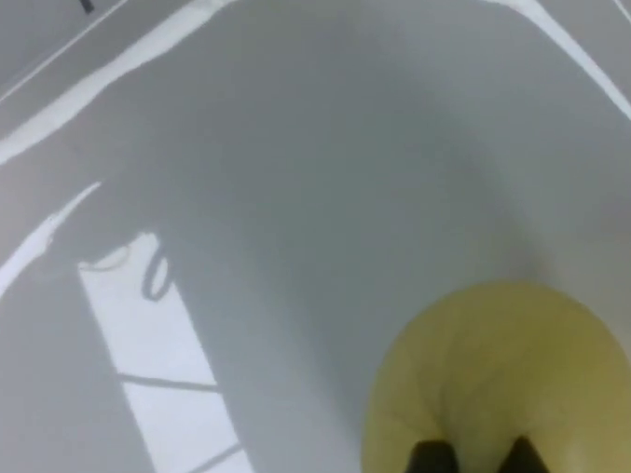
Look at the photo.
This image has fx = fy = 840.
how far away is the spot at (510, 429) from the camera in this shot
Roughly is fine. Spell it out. twelve centimetres
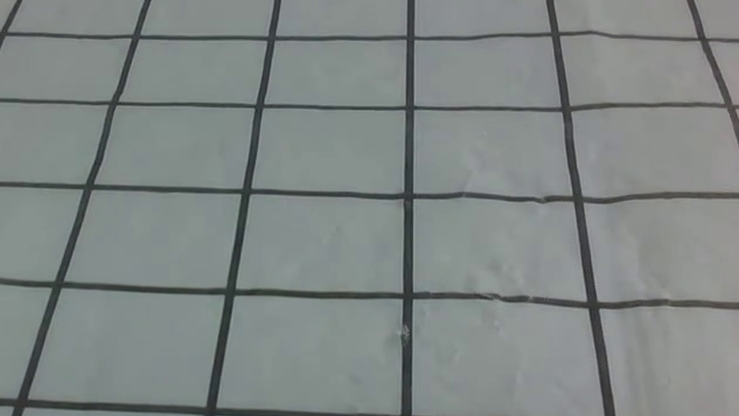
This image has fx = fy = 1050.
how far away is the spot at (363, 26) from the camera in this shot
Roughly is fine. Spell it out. thirty-eight centimetres
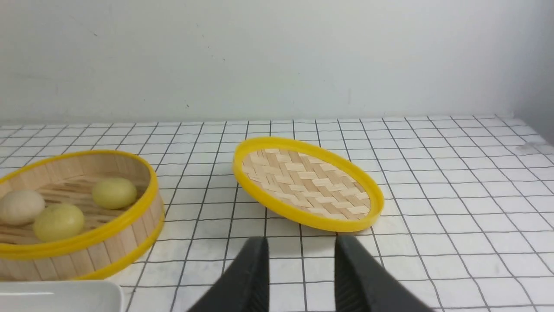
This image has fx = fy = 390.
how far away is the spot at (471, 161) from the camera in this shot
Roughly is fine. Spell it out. sixty-five centimetres
